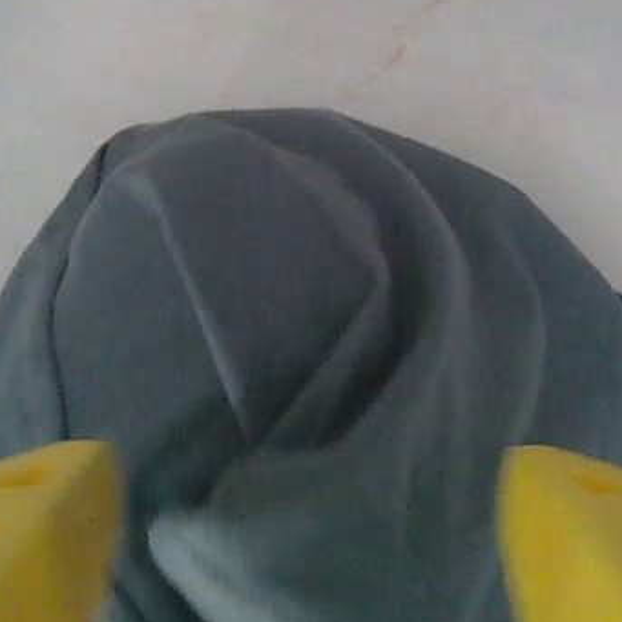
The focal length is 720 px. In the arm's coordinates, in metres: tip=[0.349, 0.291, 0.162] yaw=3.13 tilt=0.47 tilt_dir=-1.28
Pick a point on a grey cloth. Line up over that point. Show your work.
Grey cloth: at (311, 318)
Where the gripper would land: (337, 413)
Error right in the picture ~ -0.006 m
Error up in the picture ~ 0.016 m
Picture right, in the arm's axes = (cos(yaw), sin(yaw)) = (cos(3.13), sin(3.13)) = (-1.000, 0.012)
Picture up, in the arm's axes = (-sin(yaw), cos(yaw)) = (-0.012, -1.000)
Move = error right * picture right + error up * picture up = -0.006 * (-1.000, 0.012) + 0.016 * (-0.012, -1.000) = (0.006, -0.016) m
New position = tip + move = (0.349, 0.291) + (0.006, -0.016) = (0.355, 0.275) m
Length of the move = sqrt(0.006**2 + (-0.016)**2) = 0.017 m
Lined up to begin with (within 0.02 m)? 0.017 < 0.02, so yes
